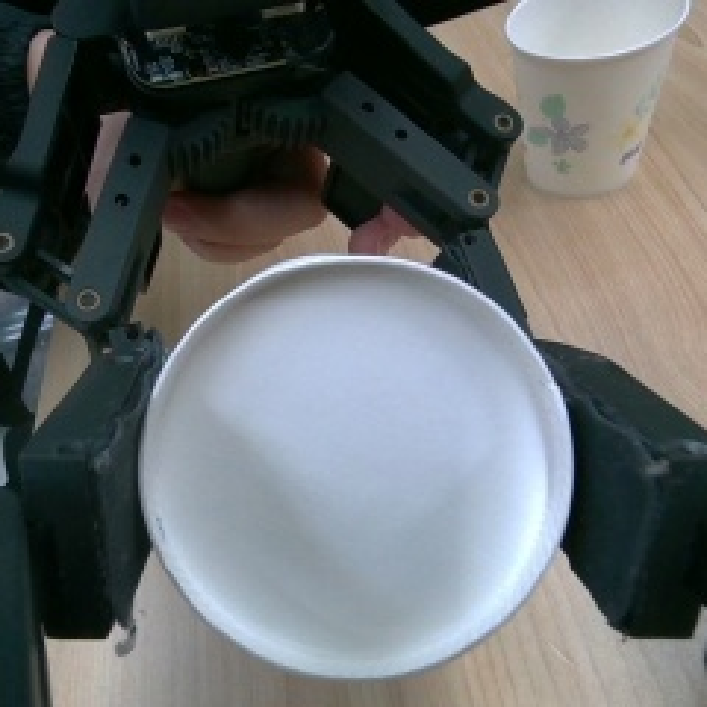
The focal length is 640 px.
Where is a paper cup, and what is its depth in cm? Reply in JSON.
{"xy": [357, 463], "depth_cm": 8.0}
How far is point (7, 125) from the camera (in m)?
0.253
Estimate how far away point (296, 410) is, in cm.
8.1
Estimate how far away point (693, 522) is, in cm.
6.8
